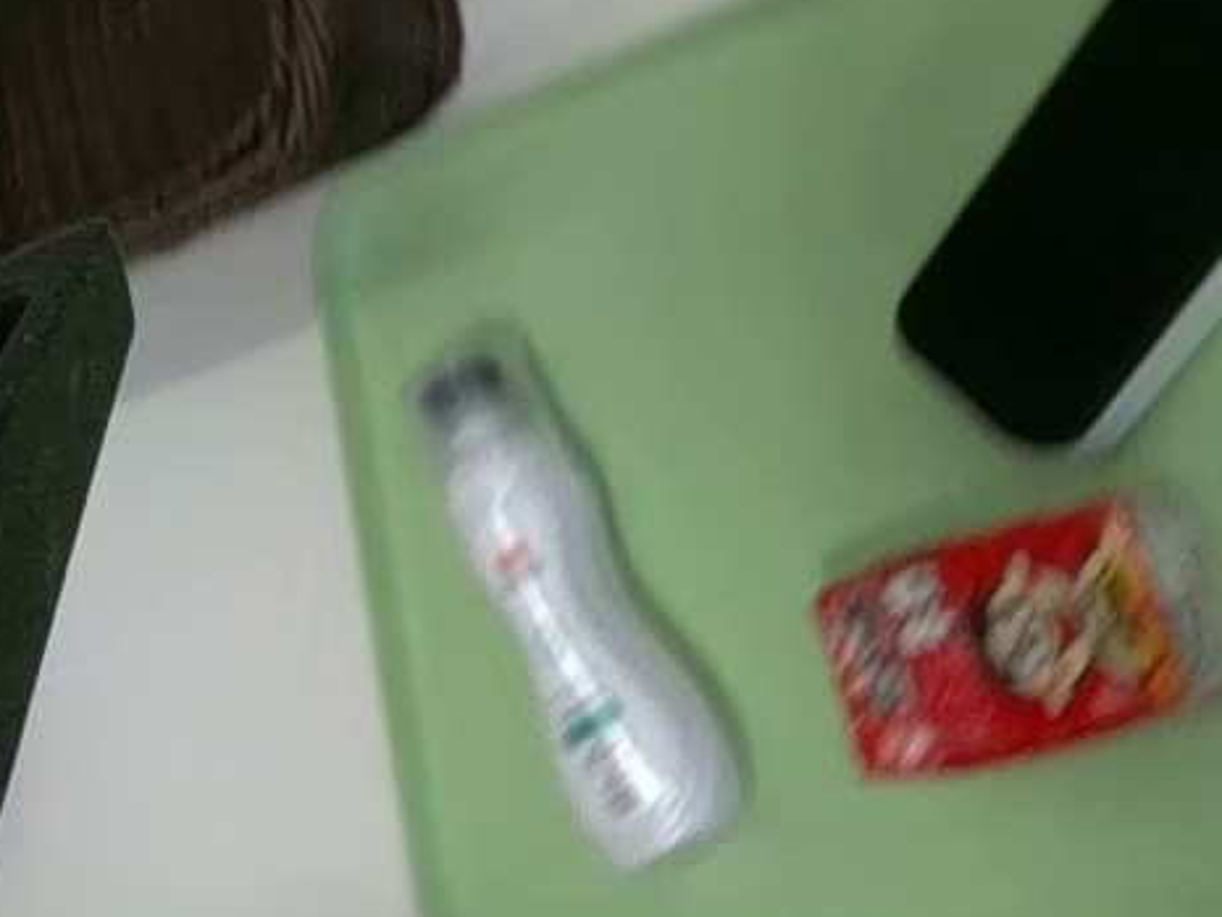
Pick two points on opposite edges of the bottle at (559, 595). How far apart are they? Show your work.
Physical size ≈ 15.2 cm
Edge pixels: (442, 360), (685, 847)
Size in the image = √((685 − 442)² + (847 − 360)²) = 544 px
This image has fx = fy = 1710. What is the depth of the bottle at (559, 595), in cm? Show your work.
Distance = focal length × physical size / size in the image = 1710 × 15.2 / 544 = 47.8 cm
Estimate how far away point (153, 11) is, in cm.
61.6
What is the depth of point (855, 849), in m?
0.45
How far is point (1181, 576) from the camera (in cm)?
39.2
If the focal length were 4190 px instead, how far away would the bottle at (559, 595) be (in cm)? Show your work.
Distance = focal length × physical size / size in the image = 4190 × 15.2 / 544 = 117.1 cm
